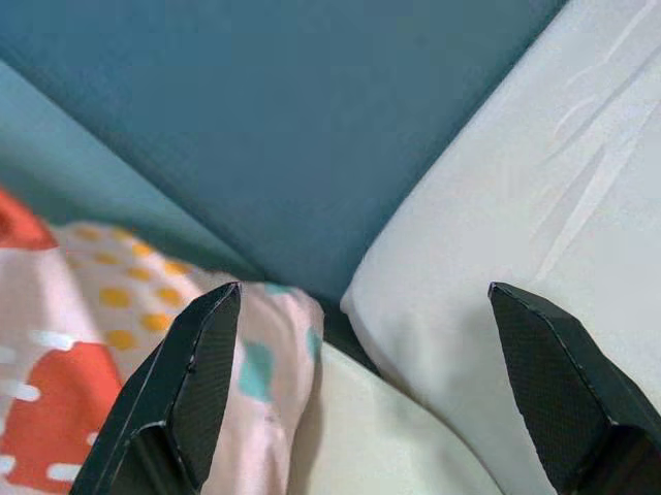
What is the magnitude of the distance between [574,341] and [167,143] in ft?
1.010

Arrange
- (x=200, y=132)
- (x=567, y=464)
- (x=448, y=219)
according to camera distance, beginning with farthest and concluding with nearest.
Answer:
(x=448, y=219), (x=200, y=132), (x=567, y=464)

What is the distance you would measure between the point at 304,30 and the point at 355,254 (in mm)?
221

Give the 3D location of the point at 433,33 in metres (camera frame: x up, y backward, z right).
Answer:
(0.199, -0.396, 0.097)

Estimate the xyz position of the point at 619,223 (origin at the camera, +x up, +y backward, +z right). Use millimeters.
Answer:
(14, -296, 205)

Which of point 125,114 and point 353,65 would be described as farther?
point 353,65

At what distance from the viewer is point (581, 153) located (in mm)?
356

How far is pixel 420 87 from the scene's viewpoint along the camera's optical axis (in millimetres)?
412

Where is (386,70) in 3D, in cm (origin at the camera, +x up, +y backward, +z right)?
(15.9, -38.6, 5.2)

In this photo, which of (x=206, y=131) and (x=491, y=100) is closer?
(x=206, y=131)

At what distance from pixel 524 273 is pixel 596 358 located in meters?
0.254

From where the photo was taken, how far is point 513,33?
0.443m

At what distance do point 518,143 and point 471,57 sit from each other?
10.4cm

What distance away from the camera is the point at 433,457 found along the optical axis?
11.47 inches

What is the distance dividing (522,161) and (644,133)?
0.094 meters

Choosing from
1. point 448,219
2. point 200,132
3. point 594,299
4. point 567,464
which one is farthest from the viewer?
point 448,219

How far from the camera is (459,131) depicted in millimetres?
458

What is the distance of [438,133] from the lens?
17.46 inches

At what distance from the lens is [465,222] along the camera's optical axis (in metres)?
0.389

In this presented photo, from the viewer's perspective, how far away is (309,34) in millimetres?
337

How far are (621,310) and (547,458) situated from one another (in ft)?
0.722

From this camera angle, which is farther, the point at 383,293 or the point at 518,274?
the point at 383,293

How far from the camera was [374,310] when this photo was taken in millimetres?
407
